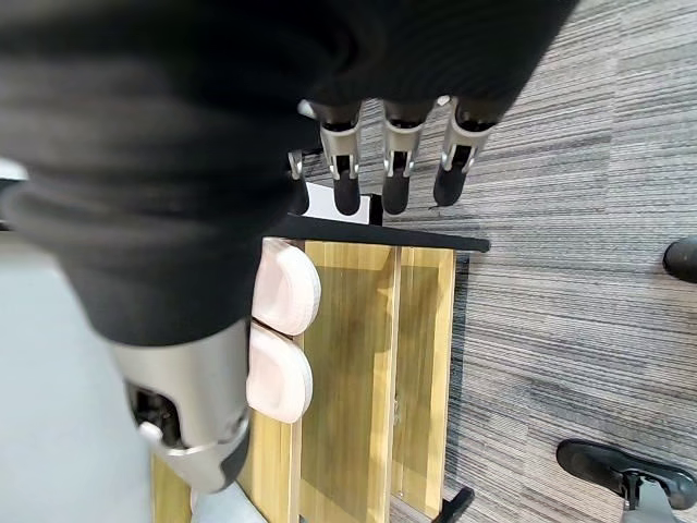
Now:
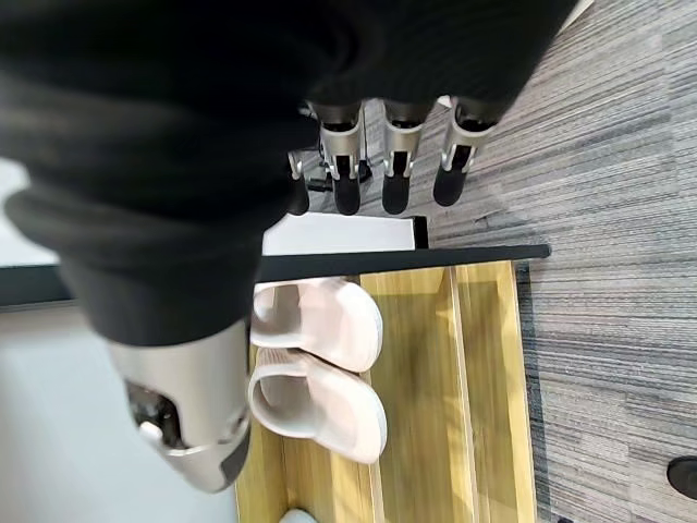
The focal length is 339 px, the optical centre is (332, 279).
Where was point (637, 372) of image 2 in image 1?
[545, 363]
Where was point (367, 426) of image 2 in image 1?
[294, 386]
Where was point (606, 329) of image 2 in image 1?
[525, 323]
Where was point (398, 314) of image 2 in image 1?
[341, 287]
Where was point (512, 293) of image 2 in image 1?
[450, 281]
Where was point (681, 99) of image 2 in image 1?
[622, 123]
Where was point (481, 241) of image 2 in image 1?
[431, 228]
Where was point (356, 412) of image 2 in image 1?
[286, 372]
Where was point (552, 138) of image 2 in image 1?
[508, 140]
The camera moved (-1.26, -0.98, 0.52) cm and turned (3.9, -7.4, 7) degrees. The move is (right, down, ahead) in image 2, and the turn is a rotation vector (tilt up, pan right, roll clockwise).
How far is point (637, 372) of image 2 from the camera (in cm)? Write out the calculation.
Same point in image 1: (545, 363)
Lens distortion: small
With the camera's turn undone = (545, 363) rotated by (-3.9, 7.4, -7) degrees = (628, 365)
Shift in x = 628 - 637 = -9 px, too small to triangulate
Estimated depth ≈ 52.8 cm
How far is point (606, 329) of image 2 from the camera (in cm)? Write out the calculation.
Same point in image 1: (525, 323)
Lens distortion: small
With the camera's turn undone = (525, 323) rotated by (-3.9, 7.4, -7) degrees = (596, 323)
Shift in x = 596 - 606 = -10 px
Pixels from centre = 596 - 332 = 264 px
Depth = (focal length * move right - pixels from centre * move ahead) / shift = (339 * (-1.26) - 264 * 0.52) / (-10) = (-427.14 - 137.28) / (-10) = -564.42 / (-10) = 56.4 cm
